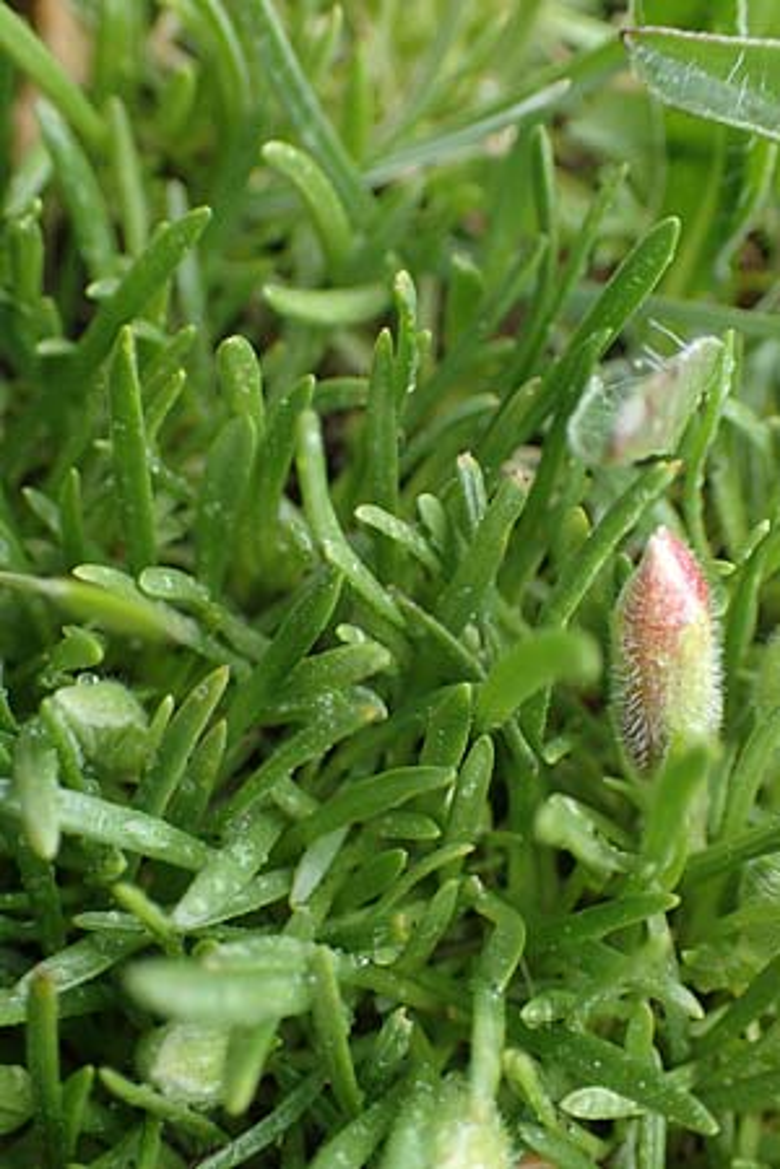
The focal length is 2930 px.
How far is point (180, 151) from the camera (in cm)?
17.7
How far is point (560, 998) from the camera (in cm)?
13.4
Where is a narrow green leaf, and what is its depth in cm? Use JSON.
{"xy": [131, 455], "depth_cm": 13.8}
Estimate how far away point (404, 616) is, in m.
0.141
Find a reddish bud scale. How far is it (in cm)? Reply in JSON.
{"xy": [666, 653], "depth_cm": 13.3}
